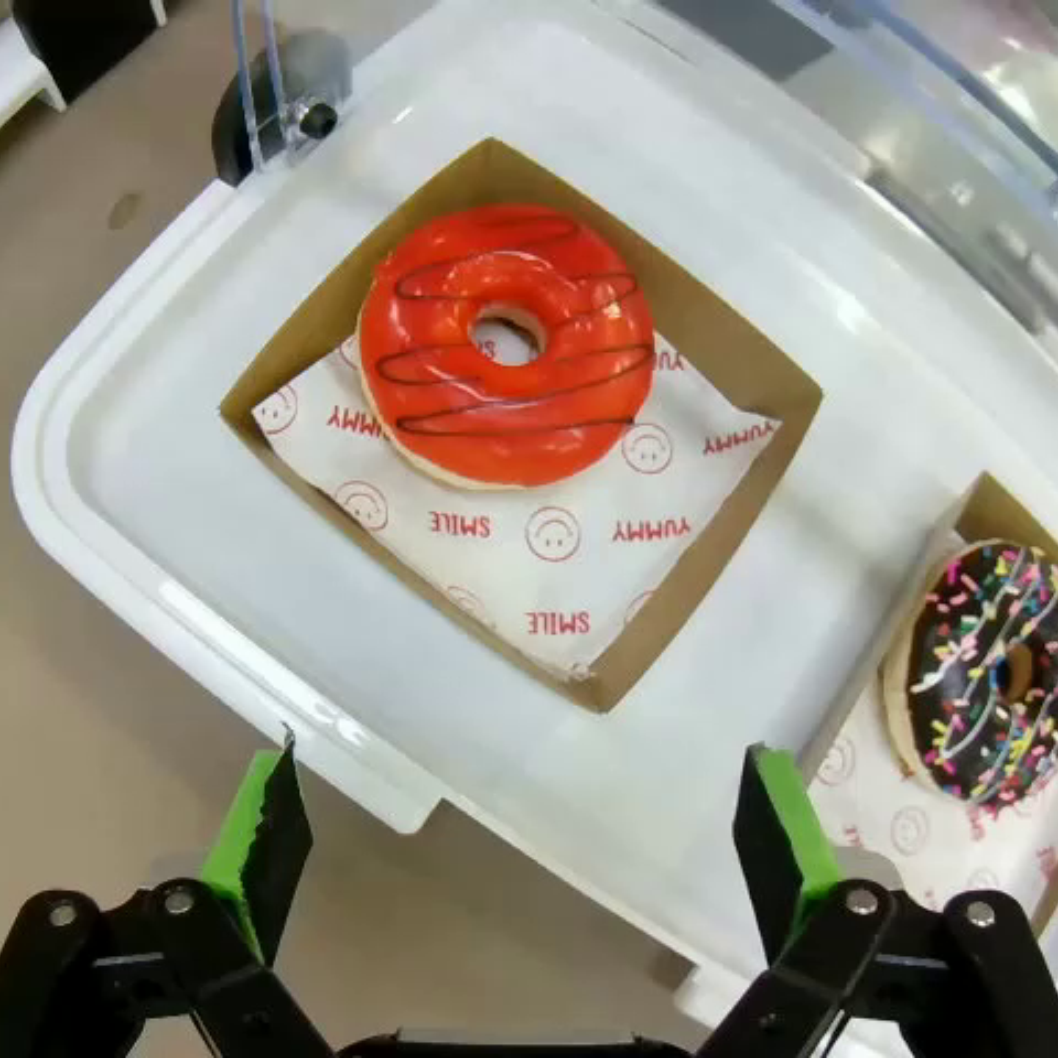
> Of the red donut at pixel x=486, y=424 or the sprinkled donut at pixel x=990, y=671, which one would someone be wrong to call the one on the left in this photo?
the sprinkled donut
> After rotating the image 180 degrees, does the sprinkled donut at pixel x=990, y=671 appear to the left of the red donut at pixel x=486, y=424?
yes
